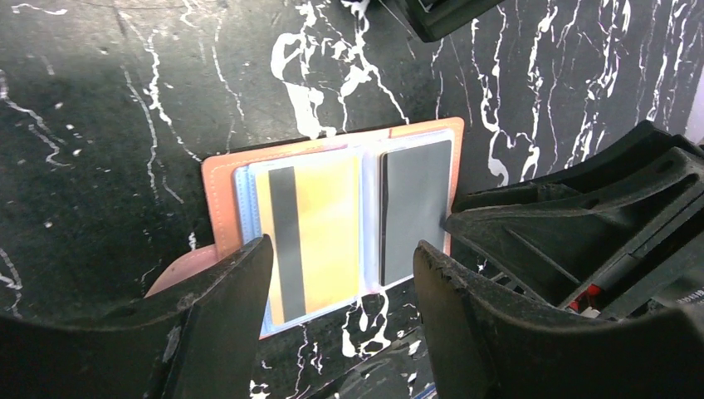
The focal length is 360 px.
Operator: If I'm looking through this camera, how far away is point x=320, y=113?
Options: 29.4 cm | 48.5 cm | 17.9 cm
Robot: 17.9 cm
Operator: If I'm looking through this camera, how far away is point x=191, y=139?
Options: 9.7 cm | 15.1 cm
Robot: 15.1 cm
Operator: If I'm looking through this camera, how far away is point x=393, y=222?
Options: 10.6 cm | 21.3 cm
Robot: 21.3 cm
Operator: If I'm looking through this camera, how far away is point x=530, y=139?
Options: 6.0 cm | 16.8 cm | 28.2 cm | 10.1 cm
Robot: 28.2 cm
Operator: If I'm looking through this camera, how far away is point x=601, y=207?
Options: 8.7 cm | 17.2 cm | 4.4 cm | 2.2 cm
Robot: 17.2 cm
Operator: If I'm looking through this camera, how far away is point x=479, y=76?
Options: 13.4 cm | 23.1 cm
Robot: 23.1 cm
